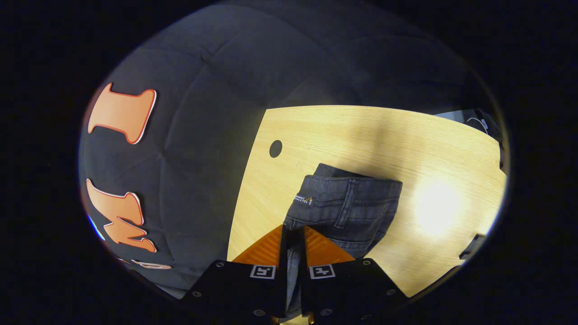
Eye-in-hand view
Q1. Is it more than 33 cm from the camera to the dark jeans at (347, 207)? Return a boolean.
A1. False

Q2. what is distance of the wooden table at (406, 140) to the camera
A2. ~19 cm

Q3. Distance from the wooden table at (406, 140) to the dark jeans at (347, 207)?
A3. ~17 cm

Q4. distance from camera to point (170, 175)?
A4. ~31 cm

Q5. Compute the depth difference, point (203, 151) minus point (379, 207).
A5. ~22 cm

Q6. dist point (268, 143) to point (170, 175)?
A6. ~33 cm

